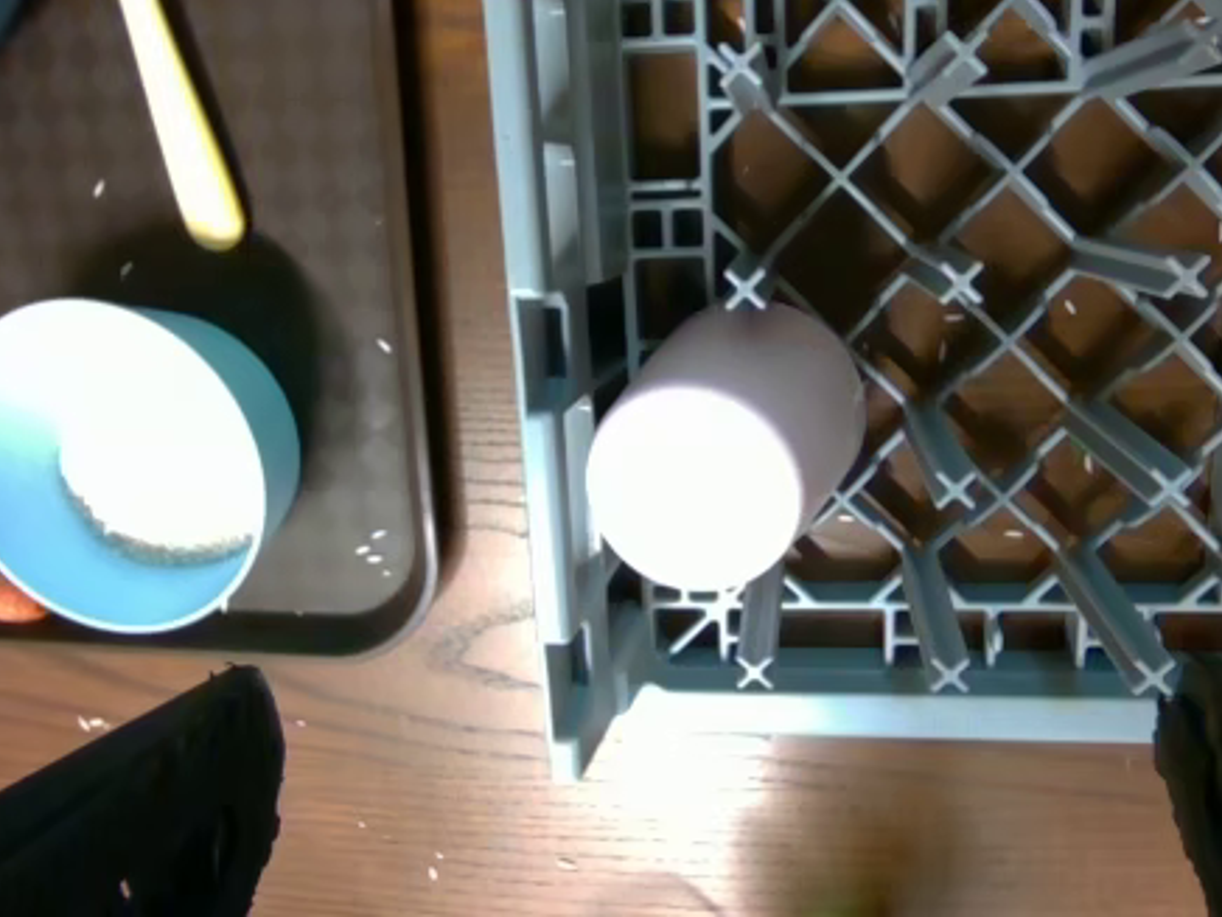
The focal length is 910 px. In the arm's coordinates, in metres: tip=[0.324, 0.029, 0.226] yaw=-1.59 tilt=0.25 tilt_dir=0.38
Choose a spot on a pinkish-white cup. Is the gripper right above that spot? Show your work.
Pinkish-white cup: pixel (713, 455)
Going straight down, the gripper lands at: (757, 443)
Gap right in the image ~ -0.011 m
Gap up in the image ~ -0.003 m
Image right, in the arm's axes = (cos(yaw), sin(yaw)) = (cos(-1.59), sin(-1.59)) = (-0.019, -1.000)
Image up, in the arm's axes = (-sin(yaw), cos(yaw)) = (1.000, -0.019)
Move = gap right * image right + gap up * image up = -0.011 * (-0.019, -1.000) + (-0.003) * (1.000, -0.019) = (-0.003, 0.011) m
Target = tip + move = (0.324, 0.029) + (-0.003, 0.011) = (0.321, 0.040) m
Length of the move = sqrt((-0.003)**2 + 0.011**2) = 0.011 m
Lined up (within 0.02 m)? 0.011 < 0.02, so yes
